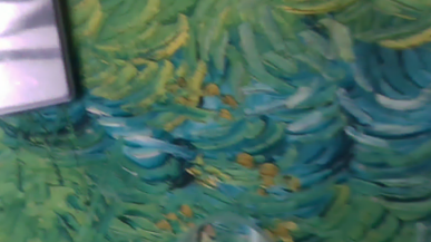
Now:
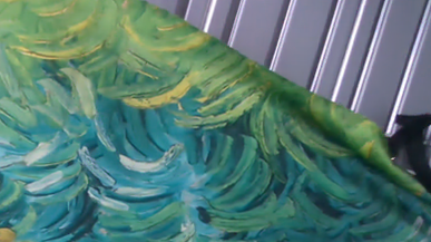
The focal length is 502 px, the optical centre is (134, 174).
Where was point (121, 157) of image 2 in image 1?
[379, 96]
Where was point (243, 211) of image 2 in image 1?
out of view
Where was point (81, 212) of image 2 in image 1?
[339, 149]
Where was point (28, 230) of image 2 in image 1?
[289, 165]
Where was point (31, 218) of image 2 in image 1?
[292, 154]
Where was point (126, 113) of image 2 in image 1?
[383, 54]
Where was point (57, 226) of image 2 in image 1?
[315, 162]
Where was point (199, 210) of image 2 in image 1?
out of view
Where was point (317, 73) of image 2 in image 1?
out of view
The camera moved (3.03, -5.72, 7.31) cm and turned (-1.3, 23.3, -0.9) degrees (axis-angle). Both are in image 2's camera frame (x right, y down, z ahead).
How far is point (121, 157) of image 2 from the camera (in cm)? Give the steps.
Same point in image 1: (379, 96)
Lens distortion: small
With the camera's turn undone = (379, 96) rotated by (1.3, -23.3, 0.9) degrees = (159, 95)
Shift in y = 95 - 157 = -62 px
Pixels from centre = 95 - 174 = -79 px
Depth = (focal length * move down - pixels from centre * move ahead) / shift = (502 * (-5.72) - (-79) * 7.31) / (-62) = (-2871.44 - (-577.49)) / (-62) = -2293.95 / (-62) = 37.0 cm
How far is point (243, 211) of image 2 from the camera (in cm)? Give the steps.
Same point in image 1: out of view, so can't triangulate
Estimated depth ≈ 40.4 cm
